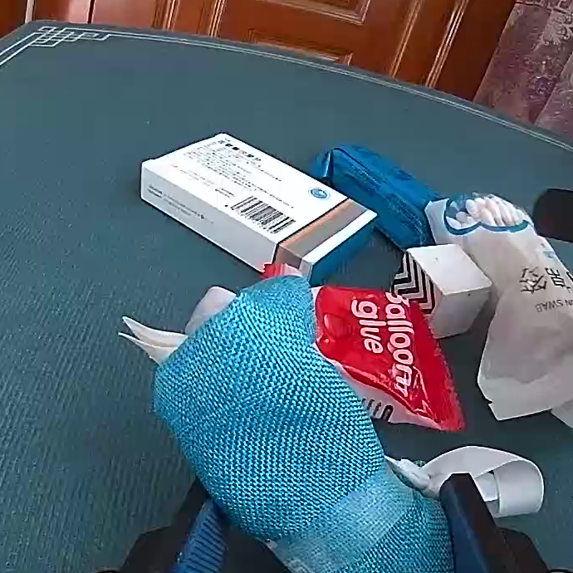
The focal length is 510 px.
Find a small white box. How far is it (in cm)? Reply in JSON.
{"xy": [452, 280], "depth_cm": 20.8}
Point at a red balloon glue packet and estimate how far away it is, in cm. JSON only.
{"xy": [389, 350], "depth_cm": 17.5}
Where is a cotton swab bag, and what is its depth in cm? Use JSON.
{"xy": [543, 334], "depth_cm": 19.3}
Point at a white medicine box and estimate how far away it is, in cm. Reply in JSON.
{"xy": [252, 201], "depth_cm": 22.3}
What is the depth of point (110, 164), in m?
0.248
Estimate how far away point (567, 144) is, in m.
0.566
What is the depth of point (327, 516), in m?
0.101
